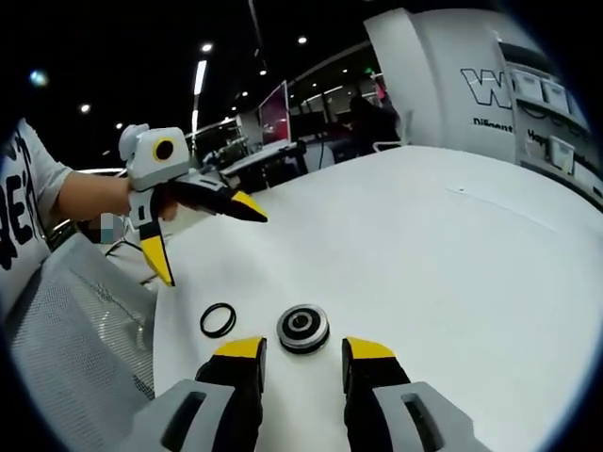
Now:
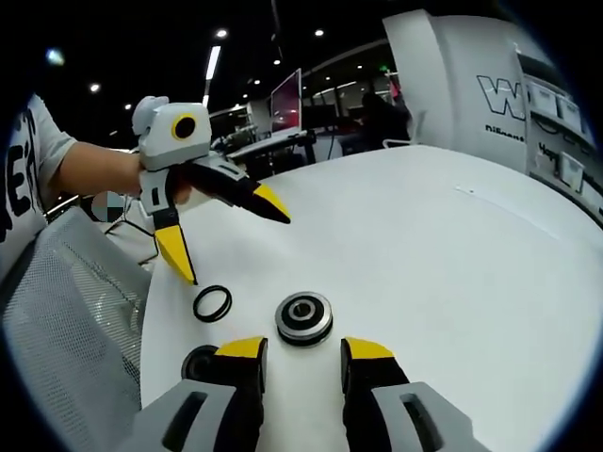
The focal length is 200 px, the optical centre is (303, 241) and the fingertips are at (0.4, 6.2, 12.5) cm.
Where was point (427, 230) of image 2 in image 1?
[418, 234]
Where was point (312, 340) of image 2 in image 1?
[311, 347]
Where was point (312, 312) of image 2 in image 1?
[309, 322]
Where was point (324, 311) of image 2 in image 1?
[321, 321]
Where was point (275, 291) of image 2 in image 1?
[274, 304]
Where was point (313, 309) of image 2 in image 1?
[310, 320]
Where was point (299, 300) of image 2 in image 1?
[297, 313]
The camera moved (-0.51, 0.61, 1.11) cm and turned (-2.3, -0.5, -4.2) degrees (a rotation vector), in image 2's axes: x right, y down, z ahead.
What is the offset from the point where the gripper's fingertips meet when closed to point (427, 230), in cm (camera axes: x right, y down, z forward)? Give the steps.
In image 1: (418, 234)
Lens distortion: too large to triangulate
Depth ≈ 22.1 cm
Right of the camera ≈ 16.0 cm
Down from the camera ≈ -1.4 cm
Offset = (right, down, depth) − fingertips = (16.0, -1.4, 22.1) − (0.4, 6.2, 12.5) = (15.6, -7.6, 9.6) cm
Would closing now pinch that exact spot? no
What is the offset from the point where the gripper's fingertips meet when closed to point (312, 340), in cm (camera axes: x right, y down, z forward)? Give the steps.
In image 1: (311, 347)
Lens distortion: small
Corrected for the turn = (311, 347) rotated by (2.3, 0.5, 4.2) degrees = (305, 337)
Parallax in x = 305 − 312 = -7 px, too small to triangulate
Depth ≈ 12.7 cm
Right of the camera ≈ 0.7 cm
Down from the camera ≈ 6.9 cm
Offset = (right, down, depth) − fingertips = (0.7, 6.9, 12.7) − (0.4, 6.2, 12.5) = (0.3, 0.7, 0.2) cm
Would closing now pinch that exact spot? yes
